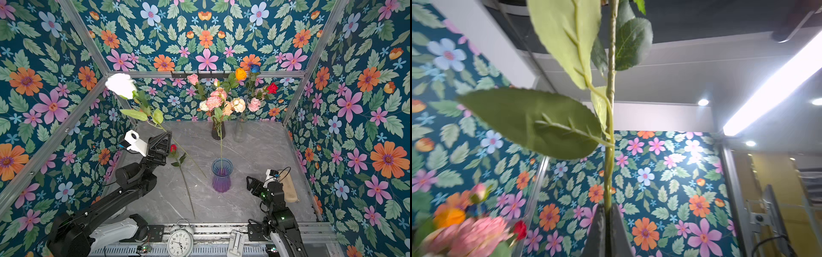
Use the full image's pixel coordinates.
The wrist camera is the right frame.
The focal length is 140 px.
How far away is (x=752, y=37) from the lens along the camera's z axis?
1.36 meters

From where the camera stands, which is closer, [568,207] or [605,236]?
[605,236]

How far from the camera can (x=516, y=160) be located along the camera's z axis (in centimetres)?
71.6

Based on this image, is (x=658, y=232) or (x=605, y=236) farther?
(x=658, y=232)

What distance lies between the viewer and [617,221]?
0.07 metres

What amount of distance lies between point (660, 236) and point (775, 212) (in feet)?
1.41

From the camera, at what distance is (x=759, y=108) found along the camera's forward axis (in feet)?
1.70

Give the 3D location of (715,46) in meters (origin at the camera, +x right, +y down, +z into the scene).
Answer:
(1.105, -0.808, 1.473)

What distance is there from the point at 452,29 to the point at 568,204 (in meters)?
0.81

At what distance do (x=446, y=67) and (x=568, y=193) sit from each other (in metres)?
0.69

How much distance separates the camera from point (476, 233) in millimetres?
220

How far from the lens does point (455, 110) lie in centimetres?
47.1

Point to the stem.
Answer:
(610, 111)

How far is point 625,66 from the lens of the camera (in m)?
0.10

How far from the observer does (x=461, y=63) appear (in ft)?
1.57

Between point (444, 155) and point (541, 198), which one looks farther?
point (541, 198)

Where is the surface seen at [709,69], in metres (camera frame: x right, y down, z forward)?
(1.181, -0.663, 1.679)

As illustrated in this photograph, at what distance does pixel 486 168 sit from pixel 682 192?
87.8 centimetres
